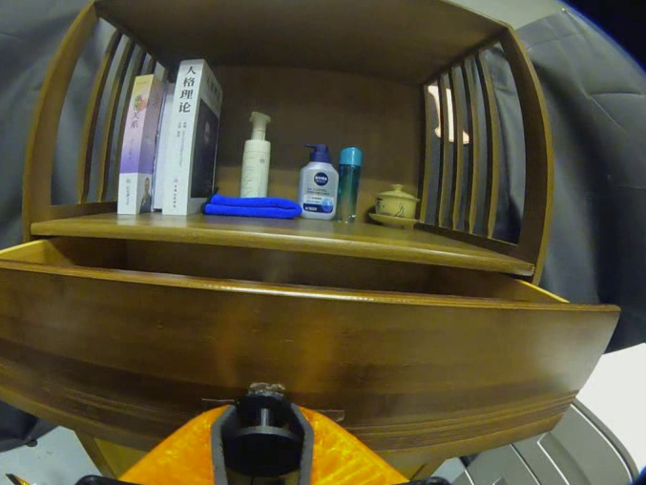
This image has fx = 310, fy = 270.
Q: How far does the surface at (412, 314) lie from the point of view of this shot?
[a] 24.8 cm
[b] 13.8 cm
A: b
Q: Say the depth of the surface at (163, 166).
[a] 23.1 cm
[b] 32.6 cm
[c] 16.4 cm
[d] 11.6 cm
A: b
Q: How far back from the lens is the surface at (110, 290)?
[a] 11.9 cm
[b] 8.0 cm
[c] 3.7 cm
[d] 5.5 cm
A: a
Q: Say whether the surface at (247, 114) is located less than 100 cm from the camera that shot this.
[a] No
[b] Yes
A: b
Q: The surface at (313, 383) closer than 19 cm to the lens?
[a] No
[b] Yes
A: b
